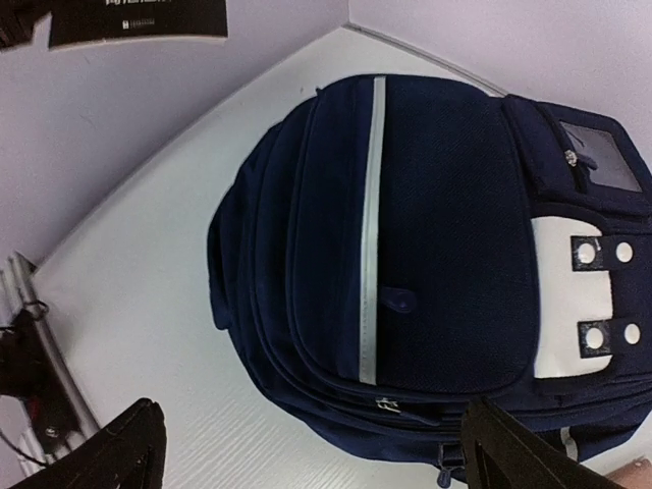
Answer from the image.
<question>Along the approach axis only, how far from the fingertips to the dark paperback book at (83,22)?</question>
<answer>13.0 centimetres</answer>
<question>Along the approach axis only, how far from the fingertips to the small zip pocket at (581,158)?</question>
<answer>17.7 centimetres</answer>
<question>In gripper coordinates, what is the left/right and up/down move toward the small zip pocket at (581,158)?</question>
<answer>right: 21.7 centimetres, up: 5.0 centimetres</answer>
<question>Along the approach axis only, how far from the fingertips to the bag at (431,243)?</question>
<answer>12.0 centimetres</answer>
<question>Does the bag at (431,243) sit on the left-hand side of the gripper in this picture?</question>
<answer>nope</answer>
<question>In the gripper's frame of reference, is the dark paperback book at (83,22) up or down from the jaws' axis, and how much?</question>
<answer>up: 14.1 centimetres</answer>
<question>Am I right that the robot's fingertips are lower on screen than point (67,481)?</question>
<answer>nope</answer>
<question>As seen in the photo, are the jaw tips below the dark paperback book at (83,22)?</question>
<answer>yep</answer>
